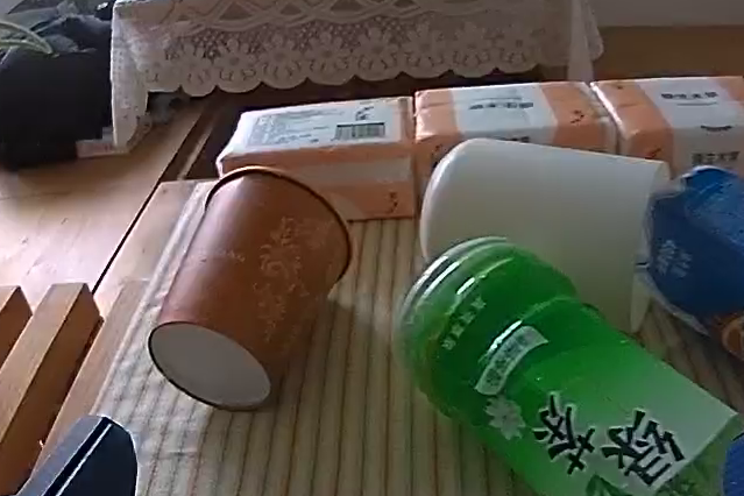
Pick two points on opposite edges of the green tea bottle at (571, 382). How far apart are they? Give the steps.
Physical size ≈ 5.6 cm
Endpoints: (507, 464), (616, 327)
Size in pixels = sqrt((616 - 507)^2 + (464 - 327)^2) = 175 px
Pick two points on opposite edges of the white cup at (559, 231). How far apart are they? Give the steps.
Physical size ≈ 9.7 cm
Endpoints: (422, 208), (646, 247)
Size in pixels = sqrt((646 - 422)^2 + (247 - 208)^2) = 227 px
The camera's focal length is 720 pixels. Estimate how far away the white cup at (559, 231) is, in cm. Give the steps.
Distance = focal length * physical size / size in pixels = 720 * 9.7 / 227 = 30.8 cm
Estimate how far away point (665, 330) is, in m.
0.311
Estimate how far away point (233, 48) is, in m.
1.076
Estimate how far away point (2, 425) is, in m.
0.308
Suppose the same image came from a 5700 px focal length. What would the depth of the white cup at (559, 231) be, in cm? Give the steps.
Distance = focal length * physical size / size in pixels = 5700 * 9.7 / 227 = 243.6 cm
